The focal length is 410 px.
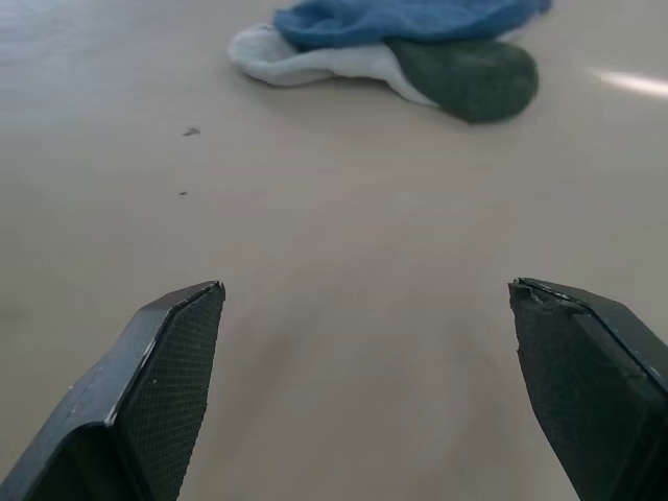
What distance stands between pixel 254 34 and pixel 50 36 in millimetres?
160

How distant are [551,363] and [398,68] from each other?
20.9cm

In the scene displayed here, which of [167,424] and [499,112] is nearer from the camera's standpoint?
[167,424]

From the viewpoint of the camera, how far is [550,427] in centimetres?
8.0

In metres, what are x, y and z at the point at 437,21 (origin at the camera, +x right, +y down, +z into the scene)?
(0.065, -0.138, 0.245)

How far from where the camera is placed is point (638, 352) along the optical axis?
0.062 m

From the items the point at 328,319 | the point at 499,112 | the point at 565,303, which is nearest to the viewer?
the point at 565,303

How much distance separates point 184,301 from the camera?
0.262 feet

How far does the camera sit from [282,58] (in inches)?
9.77

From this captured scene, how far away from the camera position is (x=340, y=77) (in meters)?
0.265

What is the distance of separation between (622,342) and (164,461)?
7.5 cm

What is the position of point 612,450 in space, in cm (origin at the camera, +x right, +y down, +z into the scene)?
(4.3, 3.1, 6.2)

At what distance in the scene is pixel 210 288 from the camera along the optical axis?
9.5cm

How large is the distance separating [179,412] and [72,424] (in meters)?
0.019

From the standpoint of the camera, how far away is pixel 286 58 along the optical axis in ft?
0.792

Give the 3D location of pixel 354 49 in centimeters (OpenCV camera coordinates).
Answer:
(1.5, -11.5, 23.5)

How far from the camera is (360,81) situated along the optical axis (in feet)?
0.862

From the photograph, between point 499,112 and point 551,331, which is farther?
point 499,112

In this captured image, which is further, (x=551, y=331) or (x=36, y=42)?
(x=36, y=42)

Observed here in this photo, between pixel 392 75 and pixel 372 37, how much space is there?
0.081 feet

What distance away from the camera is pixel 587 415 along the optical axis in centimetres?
6.8

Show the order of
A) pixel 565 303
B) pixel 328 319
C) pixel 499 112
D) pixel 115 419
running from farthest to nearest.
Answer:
pixel 499 112, pixel 328 319, pixel 565 303, pixel 115 419
